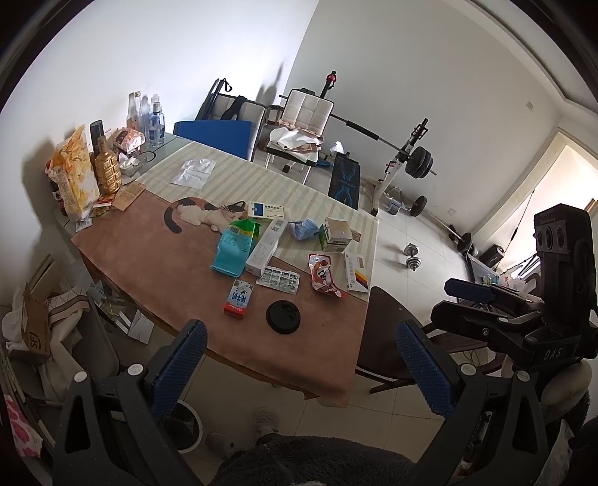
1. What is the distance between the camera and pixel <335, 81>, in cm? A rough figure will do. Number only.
165
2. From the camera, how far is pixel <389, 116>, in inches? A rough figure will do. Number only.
76
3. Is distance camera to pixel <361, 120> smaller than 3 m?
yes
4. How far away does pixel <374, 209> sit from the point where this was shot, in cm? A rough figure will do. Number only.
227
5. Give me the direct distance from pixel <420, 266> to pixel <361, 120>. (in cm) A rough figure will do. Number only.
162
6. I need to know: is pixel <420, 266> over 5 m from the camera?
no
